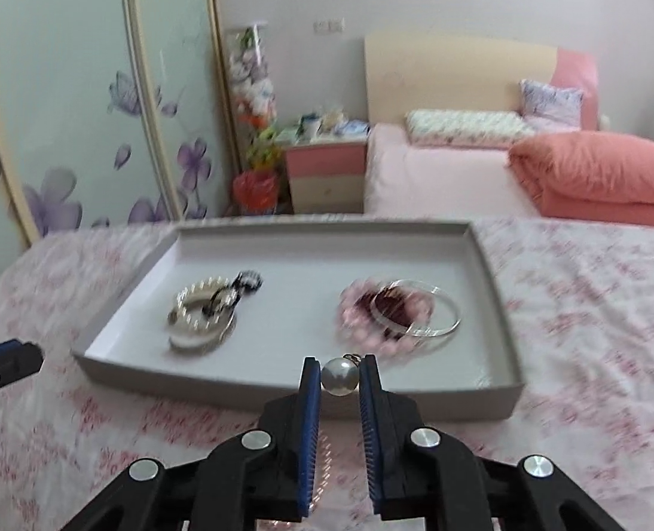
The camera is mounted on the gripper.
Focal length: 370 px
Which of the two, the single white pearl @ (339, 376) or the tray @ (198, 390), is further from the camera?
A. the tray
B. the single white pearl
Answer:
A
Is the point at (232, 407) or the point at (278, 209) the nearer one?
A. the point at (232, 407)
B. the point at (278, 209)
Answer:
A
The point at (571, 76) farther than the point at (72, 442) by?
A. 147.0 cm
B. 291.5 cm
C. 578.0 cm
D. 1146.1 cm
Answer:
A
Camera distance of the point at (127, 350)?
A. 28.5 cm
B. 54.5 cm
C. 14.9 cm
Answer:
A
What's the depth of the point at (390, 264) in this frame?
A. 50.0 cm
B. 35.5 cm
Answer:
B
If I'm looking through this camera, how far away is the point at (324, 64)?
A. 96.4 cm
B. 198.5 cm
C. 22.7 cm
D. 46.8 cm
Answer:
B
